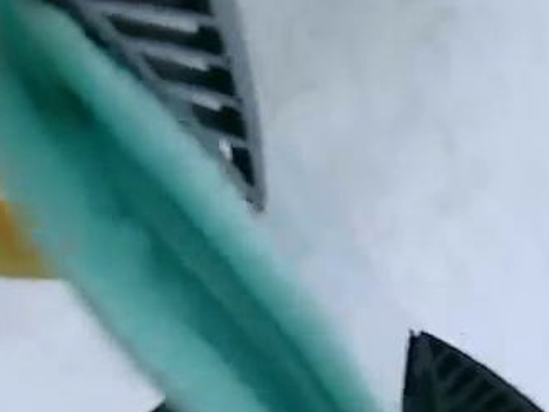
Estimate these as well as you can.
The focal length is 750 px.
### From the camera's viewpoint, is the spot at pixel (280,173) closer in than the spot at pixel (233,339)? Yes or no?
No

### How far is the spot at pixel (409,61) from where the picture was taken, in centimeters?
28.9

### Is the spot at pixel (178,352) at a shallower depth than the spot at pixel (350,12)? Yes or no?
Yes

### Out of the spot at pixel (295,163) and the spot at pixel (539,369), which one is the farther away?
spot at pixel (539,369)

